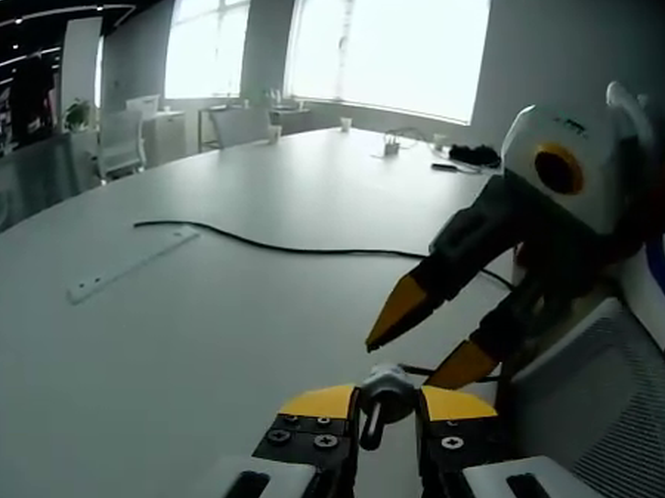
3D dist the spot at pixel (308, 246) to the spot at pixel (398, 473)	425 millimetres
the spot at pixel (398, 473) z distance from camera	224 millimetres
3D distance between the spot at pixel (334, 424) and the spot at pixel (382, 469)	210 millimetres
